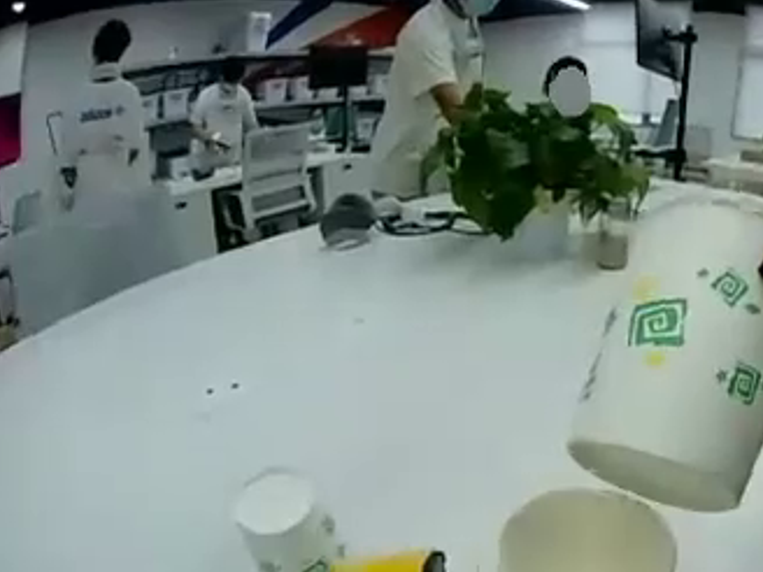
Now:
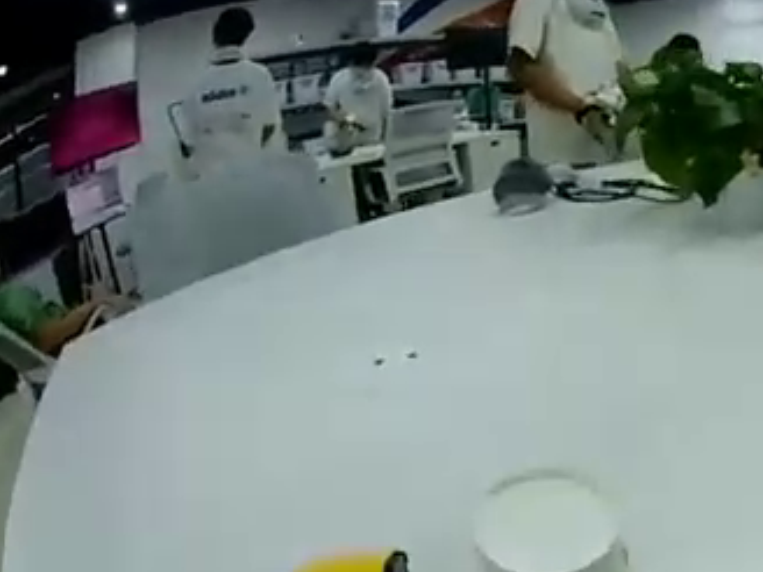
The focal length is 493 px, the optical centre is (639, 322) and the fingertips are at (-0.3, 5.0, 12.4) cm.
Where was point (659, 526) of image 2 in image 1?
[406, 529]
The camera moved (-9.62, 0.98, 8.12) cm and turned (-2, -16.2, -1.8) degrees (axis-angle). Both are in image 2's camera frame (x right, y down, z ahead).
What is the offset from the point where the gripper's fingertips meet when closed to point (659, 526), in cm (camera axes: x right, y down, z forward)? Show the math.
Same point in image 1: (406, 529)
Lens distortion: too large to triangulate
Estimated depth ≈ 26.3 cm
Right of the camera ≈ 1.1 cm
Down from the camera ≈ 11.6 cm
From the fingertips = (right, down, depth) - fingertips = (1.1, 11.6, 26.3) - (-0.3, 5.0, 12.4) = (1.4, 6.6, 13.9) cm
Would closing now pinch that exact spot? no
